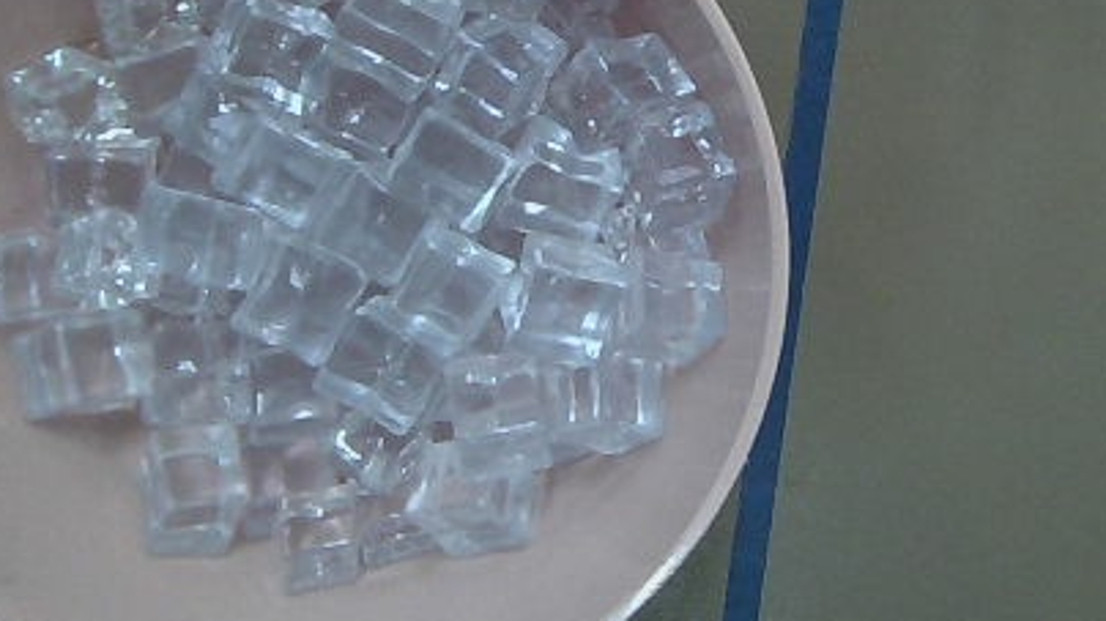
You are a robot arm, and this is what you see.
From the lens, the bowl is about 28.6 centimeters away.
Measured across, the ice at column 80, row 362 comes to 3.1 centimeters.
